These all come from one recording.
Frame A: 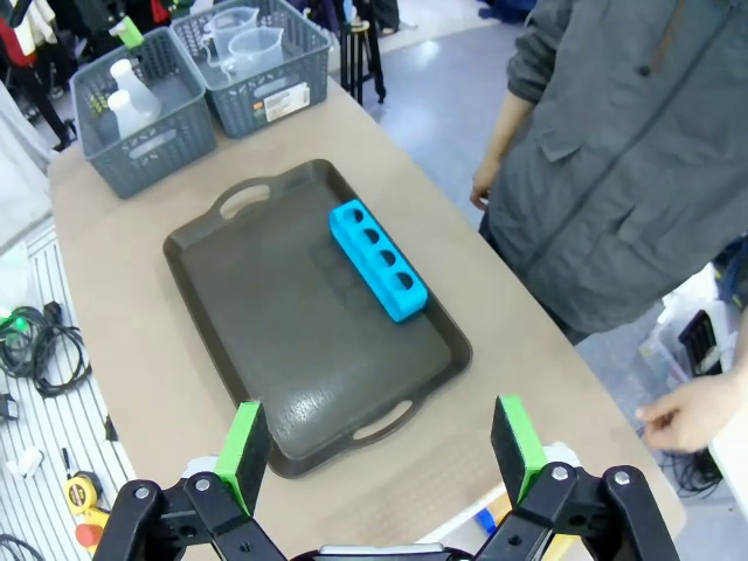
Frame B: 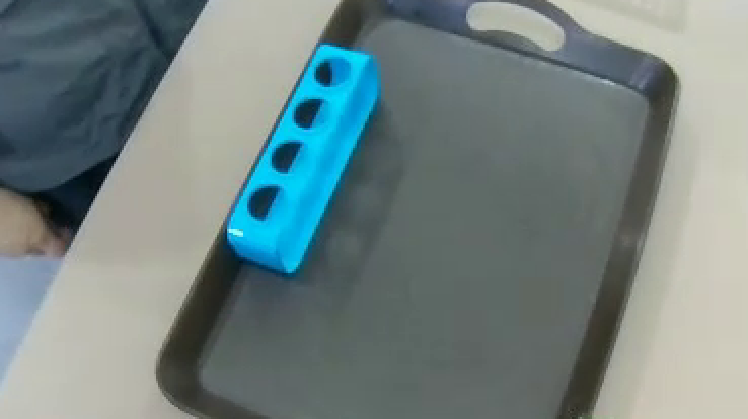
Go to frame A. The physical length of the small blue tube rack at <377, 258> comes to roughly 17.4cm.
